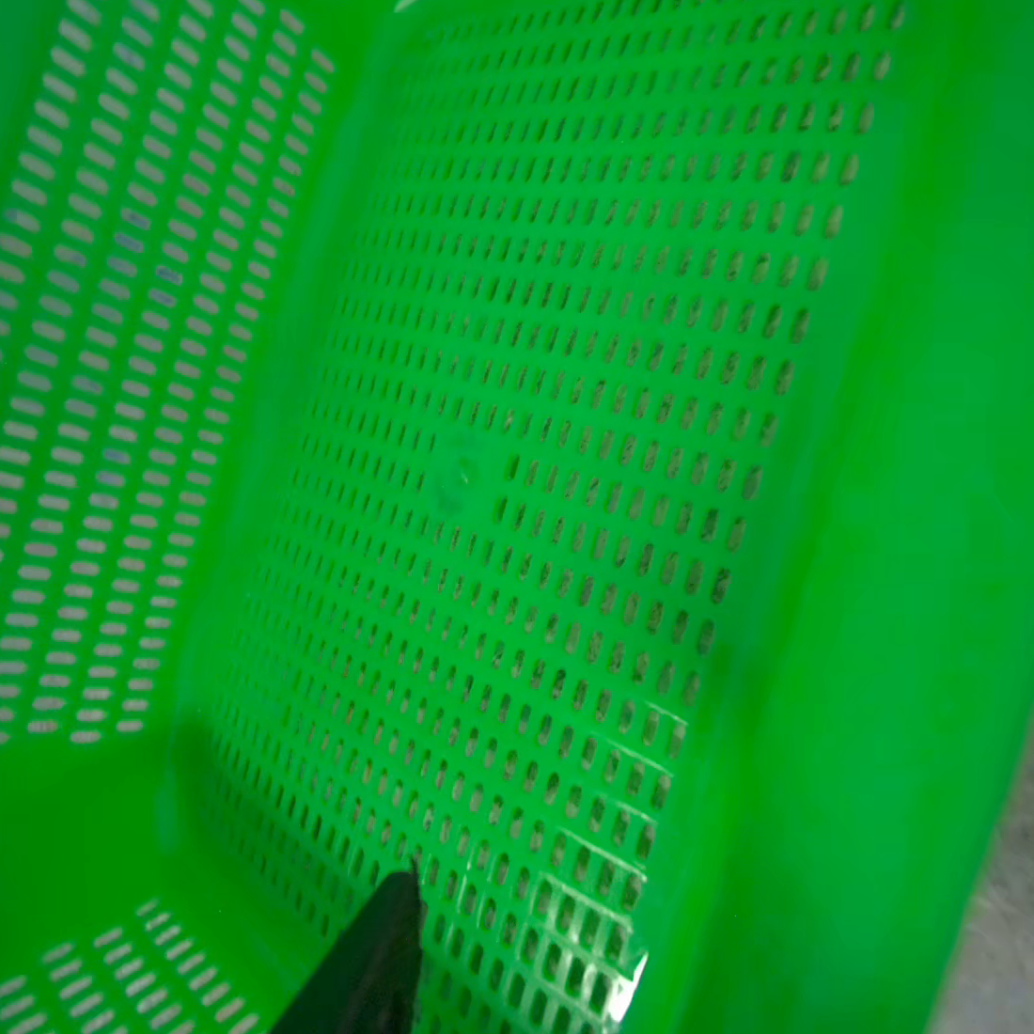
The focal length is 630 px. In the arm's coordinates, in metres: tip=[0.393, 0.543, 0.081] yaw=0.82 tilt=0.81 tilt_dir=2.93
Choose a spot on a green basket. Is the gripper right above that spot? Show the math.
Green basket: pixel (493, 383)
Where the gripper would land: (710, 837)
Offset right in the image ≈ -0.061 m
Offset up in the image ≈ 0.111 m
Image right, in the arm's axes = (cos(yaw), sin(yaw)) = (cos(0.82), sin(0.82)) = (0.682, 0.731)
Image up, in the arm's axes = (-sin(yaw), cos(yaw)) = (-0.731, 0.682)
Move = offset right · image right + offset up · image up = -0.061 · (0.682, 0.731) + 0.111 · (-0.731, 0.682) = (-0.123, 0.031) m
Target = tip + move = (0.393, 0.543) + (-0.123, 0.031) = (0.270, 0.574) m
Length of the move = √((-0.123)² + 0.031²) = 0.127 m
Lined up (within 0.02 m)? 0.127 ≥ 0.02, so no
